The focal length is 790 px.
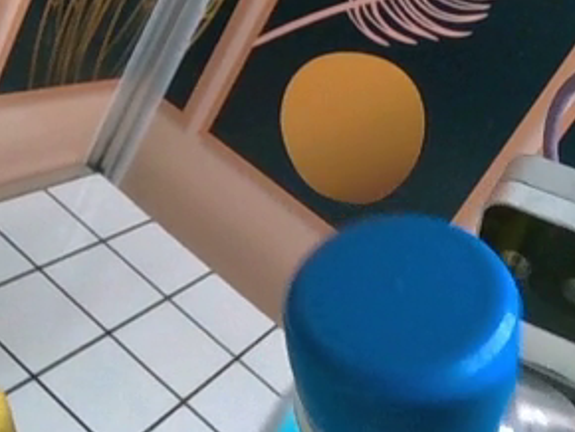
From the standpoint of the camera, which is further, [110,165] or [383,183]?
[110,165]

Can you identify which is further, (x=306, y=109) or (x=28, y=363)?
(x=306, y=109)

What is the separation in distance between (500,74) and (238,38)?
315 millimetres

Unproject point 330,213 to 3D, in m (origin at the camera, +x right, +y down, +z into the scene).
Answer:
(0.051, -0.005, 0.939)

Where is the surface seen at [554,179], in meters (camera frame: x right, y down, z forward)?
(0.070, -0.010, 0.204)

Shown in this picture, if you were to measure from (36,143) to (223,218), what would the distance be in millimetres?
245

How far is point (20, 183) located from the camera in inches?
35.28

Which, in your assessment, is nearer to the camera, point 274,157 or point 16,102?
point 16,102

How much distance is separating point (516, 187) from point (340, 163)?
2.351ft

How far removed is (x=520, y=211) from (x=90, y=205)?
788 millimetres

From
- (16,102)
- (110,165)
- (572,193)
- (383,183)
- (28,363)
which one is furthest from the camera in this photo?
(110,165)

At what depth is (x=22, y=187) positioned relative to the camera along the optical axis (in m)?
0.89

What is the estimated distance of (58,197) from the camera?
0.91m

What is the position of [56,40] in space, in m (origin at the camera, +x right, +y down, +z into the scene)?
(-0.243, -0.185, 0.816)

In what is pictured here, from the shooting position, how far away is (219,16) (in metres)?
0.94

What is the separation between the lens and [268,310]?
0.99m

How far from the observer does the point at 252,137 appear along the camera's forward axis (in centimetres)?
95.8

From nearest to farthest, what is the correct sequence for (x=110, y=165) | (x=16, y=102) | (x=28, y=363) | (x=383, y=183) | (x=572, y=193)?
(x=572, y=193) → (x=28, y=363) → (x=16, y=102) → (x=383, y=183) → (x=110, y=165)

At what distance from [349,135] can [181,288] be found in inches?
10.14

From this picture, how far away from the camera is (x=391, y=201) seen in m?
0.90

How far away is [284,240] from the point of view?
0.97m

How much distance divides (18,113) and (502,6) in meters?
0.53

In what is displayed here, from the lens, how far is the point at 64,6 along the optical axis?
0.79 metres
